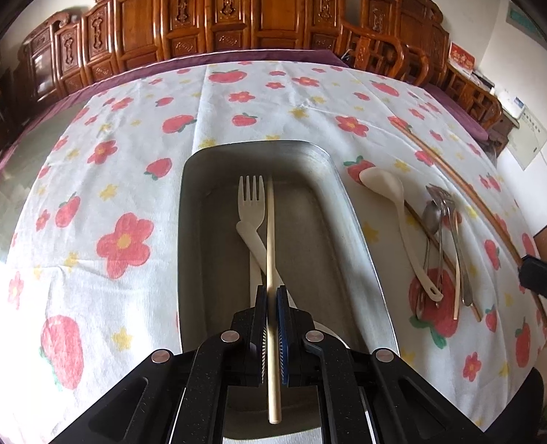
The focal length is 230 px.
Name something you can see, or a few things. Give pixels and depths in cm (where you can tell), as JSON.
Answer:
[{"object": "grey metal tray", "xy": [199, 221]}, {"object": "light wooden chopstick", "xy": [270, 244]}, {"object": "cream plastic fork", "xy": [250, 202], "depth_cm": 20.1}, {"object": "flowered tablecloth", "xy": [125, 171], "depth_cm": 23.4}, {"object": "cream ladle", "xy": [383, 183], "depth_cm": 22.9}]

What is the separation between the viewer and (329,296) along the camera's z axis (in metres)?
0.172

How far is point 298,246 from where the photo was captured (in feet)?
0.634

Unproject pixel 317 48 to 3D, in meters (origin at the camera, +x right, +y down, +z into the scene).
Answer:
(0.232, -0.919, 0.903)

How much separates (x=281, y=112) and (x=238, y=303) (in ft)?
0.905

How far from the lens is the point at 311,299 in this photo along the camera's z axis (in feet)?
0.555

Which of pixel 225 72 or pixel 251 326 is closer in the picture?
pixel 251 326

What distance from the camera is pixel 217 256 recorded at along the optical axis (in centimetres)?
18.3

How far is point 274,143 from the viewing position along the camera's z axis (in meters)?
0.189

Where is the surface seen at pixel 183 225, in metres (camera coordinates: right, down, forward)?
(-0.061, 0.002, 0.145)

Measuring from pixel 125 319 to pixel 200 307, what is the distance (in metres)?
0.074

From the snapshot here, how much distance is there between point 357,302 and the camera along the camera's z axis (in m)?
0.154

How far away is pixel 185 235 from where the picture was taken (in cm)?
14.6

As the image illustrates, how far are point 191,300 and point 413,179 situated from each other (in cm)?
29.7

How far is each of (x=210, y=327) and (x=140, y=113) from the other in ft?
1.205

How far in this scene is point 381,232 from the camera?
0.687 feet

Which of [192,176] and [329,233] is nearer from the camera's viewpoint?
[192,176]

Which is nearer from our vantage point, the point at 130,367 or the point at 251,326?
the point at 251,326
